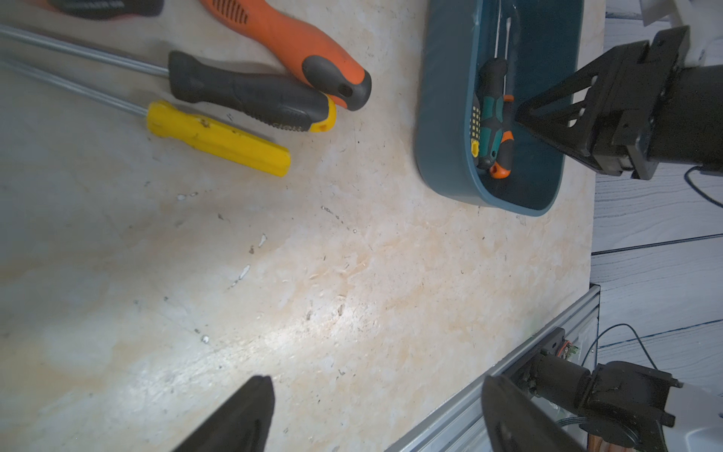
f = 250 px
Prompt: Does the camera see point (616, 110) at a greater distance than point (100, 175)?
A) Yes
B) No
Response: A

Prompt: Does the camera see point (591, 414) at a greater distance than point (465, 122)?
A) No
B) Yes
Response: B

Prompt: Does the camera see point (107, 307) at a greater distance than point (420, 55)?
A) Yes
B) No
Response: B

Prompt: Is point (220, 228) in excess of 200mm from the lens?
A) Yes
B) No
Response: B

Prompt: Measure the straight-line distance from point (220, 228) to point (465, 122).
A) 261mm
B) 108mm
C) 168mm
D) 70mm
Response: C

